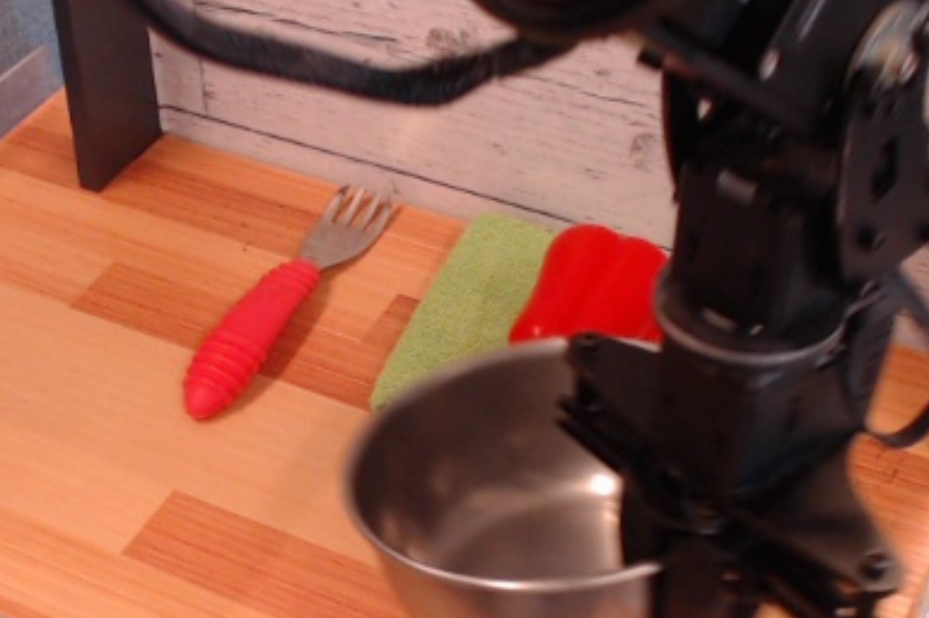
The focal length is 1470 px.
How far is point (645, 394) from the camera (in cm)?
35.6
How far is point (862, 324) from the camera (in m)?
0.318
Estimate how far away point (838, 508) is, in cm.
32.8
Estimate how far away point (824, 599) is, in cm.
33.2
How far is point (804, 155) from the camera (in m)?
0.288
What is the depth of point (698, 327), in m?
0.304
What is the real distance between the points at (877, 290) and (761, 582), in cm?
7.4
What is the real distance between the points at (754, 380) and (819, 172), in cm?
4.6
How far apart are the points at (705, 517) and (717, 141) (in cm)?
10.0
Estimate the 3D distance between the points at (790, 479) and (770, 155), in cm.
8.1
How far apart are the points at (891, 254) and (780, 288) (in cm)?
2.6
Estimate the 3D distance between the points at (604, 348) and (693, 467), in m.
0.046
